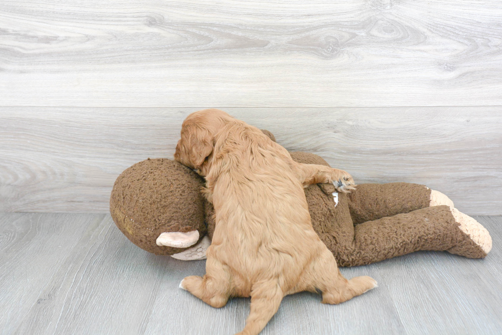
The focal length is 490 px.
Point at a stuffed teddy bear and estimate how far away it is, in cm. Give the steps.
Location: (335, 215)
Edge pixels: (110, 202), (489, 235)
Apparent size = sqrt((489 - 110)^2 + (235 - 202)^2) = 380 px
Actual size ≈ 56.0 cm
Depth = focal length * actual size / apparent size = 490 * 56.0 / 380 = 72.2 cm
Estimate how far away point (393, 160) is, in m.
0.83
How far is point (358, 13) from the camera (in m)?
0.76
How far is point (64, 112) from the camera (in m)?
0.83
